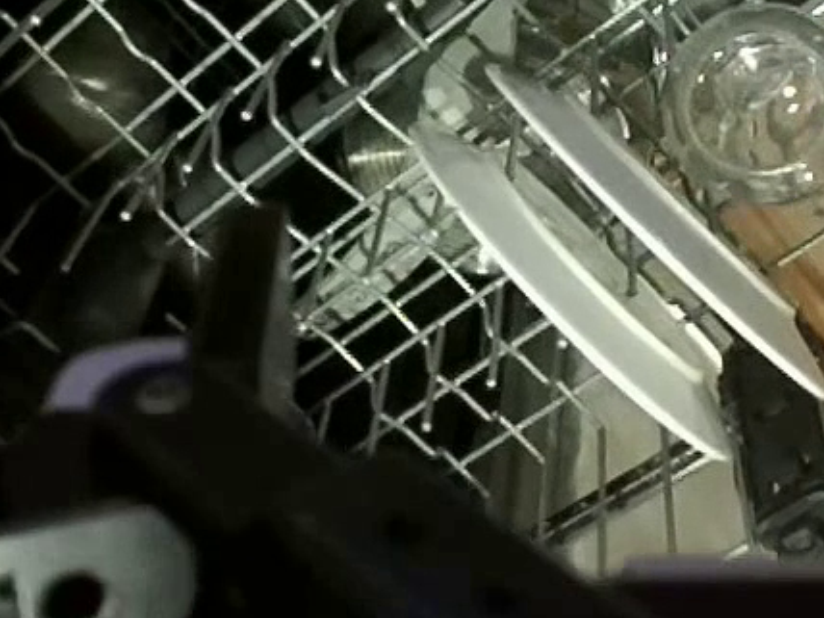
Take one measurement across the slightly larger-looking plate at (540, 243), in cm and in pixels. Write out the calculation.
True size ≈ 18.4 cm
Edge pixels: (420, 125), (729, 434)
Apparent size = √((729 − 420)² + (434 − 125)²) = 437 px
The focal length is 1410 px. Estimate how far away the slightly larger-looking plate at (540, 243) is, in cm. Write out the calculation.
Depth = focal length × true size ÷ apparent size = 1410 × 18.4 ÷ 437 = 59.4 cm
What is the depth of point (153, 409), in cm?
11.3
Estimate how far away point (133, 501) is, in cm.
11.0
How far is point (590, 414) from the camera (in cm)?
77.8
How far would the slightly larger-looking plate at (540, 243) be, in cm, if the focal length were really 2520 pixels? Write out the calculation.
Depth = focal length × true size ÷ apparent size = 2520 × 18.4 ÷ 437 = 106.1 cm
